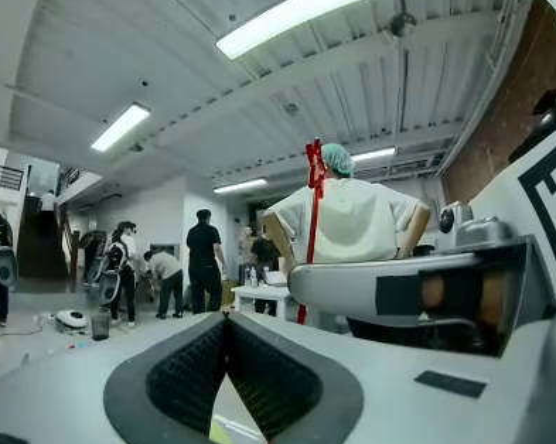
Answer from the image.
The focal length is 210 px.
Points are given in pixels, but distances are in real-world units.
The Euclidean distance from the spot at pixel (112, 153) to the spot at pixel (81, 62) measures 2.34 meters.
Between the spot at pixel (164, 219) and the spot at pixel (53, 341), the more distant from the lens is the spot at pixel (164, 219).
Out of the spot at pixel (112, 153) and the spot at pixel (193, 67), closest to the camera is the spot at pixel (193, 67).
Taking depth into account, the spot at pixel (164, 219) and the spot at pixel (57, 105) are 3.36 meters apart.
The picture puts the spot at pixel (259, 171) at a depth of 4.67 meters.
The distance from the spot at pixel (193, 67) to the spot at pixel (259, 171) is 2.95 meters.
